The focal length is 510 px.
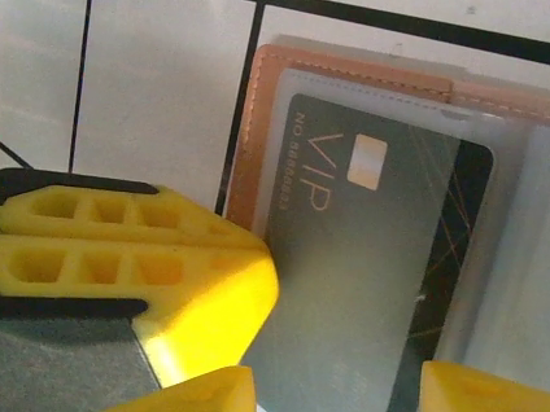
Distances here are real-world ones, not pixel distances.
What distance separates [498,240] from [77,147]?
0.187m

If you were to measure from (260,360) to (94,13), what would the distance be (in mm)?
152

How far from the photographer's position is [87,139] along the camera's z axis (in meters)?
0.220

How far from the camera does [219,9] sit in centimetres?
15.6

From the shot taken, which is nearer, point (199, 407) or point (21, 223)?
point (199, 407)

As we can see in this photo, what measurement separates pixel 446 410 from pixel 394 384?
42 mm

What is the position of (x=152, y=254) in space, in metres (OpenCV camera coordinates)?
(-0.027, 0.011, 0.117)

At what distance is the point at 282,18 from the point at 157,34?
6.0cm

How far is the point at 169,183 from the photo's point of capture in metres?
0.182

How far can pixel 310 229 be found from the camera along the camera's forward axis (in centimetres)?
12.6

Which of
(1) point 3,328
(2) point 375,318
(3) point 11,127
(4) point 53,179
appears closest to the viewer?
(1) point 3,328

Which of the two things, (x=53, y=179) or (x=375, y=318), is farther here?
(x=53, y=179)

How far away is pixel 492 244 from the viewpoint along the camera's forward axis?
9.4cm

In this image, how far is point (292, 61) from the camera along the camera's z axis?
0.442ft

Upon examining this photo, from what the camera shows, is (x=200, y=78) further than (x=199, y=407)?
Yes

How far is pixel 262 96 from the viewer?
0.143 metres

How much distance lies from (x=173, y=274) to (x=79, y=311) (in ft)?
0.079

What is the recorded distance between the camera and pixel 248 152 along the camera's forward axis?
14.6cm

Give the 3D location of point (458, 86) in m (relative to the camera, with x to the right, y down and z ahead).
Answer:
(0.038, -0.025, 0.104)

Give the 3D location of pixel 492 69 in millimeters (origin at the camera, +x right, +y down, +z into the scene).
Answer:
(44, -28, 99)

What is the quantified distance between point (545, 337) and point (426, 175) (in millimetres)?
38

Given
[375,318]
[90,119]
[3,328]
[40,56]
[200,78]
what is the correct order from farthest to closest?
[40,56], [90,119], [200,78], [375,318], [3,328]

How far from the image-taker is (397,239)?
0.357 ft
